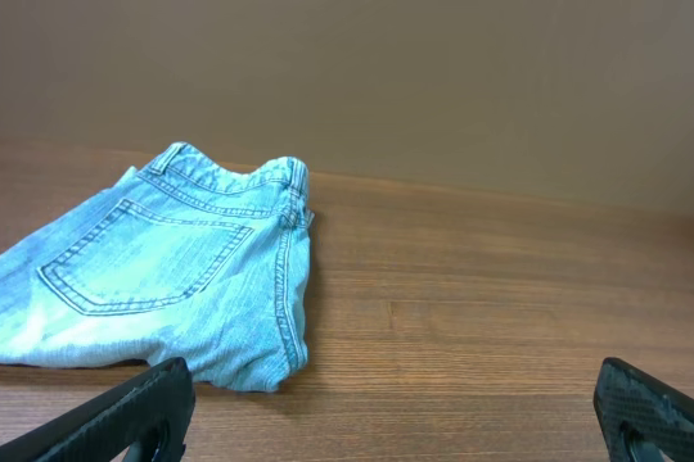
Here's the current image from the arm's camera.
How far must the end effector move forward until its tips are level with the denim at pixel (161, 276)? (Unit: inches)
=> 7.9
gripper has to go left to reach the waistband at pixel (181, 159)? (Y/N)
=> Y
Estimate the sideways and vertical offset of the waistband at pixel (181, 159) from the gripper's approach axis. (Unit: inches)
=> 8.8 left, then 1.9 down
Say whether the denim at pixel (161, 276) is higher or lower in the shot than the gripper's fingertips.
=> higher
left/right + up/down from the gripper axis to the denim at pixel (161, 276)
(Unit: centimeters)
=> 18.3 left, then 10.0 down
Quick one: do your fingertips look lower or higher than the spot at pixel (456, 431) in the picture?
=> higher
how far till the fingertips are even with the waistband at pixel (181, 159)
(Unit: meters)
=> 0.347
